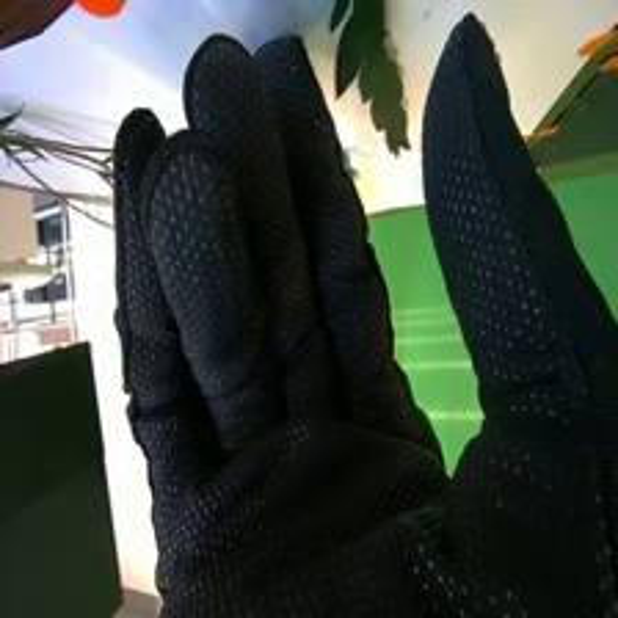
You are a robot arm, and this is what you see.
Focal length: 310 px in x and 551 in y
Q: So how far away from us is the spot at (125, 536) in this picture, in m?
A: That's 2.679 m.
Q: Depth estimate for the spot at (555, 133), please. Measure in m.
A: Its depth is about 0.232 m.
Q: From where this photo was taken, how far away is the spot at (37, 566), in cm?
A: It's roughly 57.0 cm from the lens.
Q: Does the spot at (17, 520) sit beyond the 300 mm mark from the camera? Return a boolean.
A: true
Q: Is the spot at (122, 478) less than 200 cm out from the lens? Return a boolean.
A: false
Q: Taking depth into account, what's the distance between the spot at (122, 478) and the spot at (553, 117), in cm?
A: Around 317.6 cm.
